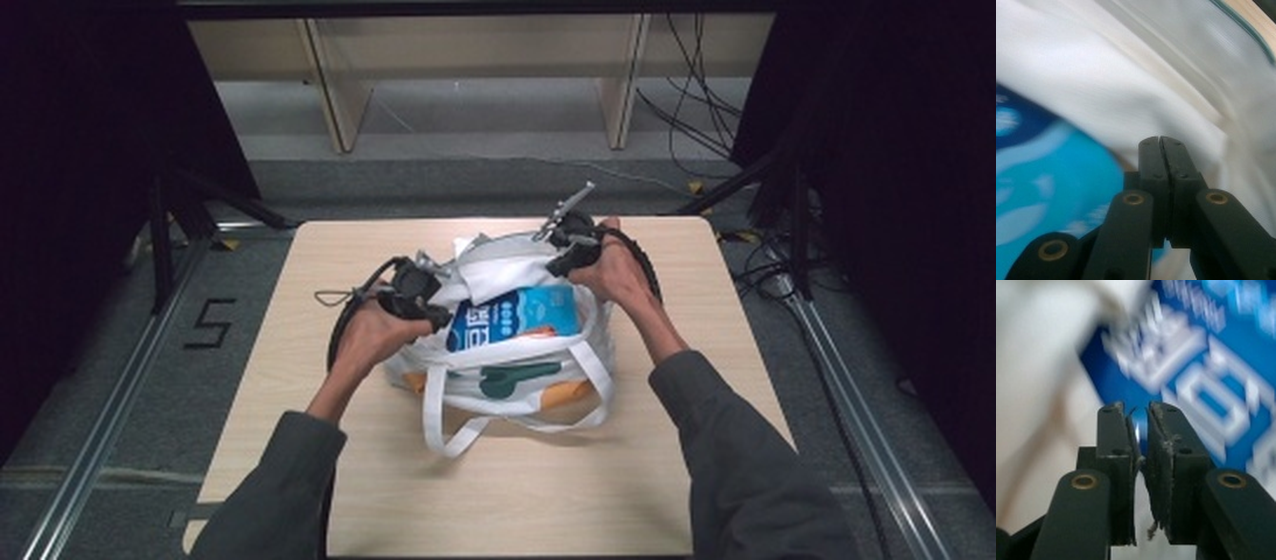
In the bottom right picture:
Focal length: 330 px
Which object, point [1080, 512] or point [1225, 395], has more distance to the camera?
point [1225, 395]
Estimate the distance from the camera to point [1114, 292]. Use metres. No need to be exact. Number only.
0.16
please estimate depth for the blue packet seen at [1213, 383]
Use metres. No need to be exact. Number only.
0.15
What's the camera's distance to point [1198, 510] (metres)? No need to be exact. Number only.
0.08
How far does point [1198, 510] sit from point [1225, 395] (metres)? No need to be exact. Number only.
0.08
Tell me how far it is between point [1207, 495] and point [1080, 512]. Use metres. No need to be exact. Number only.
0.03
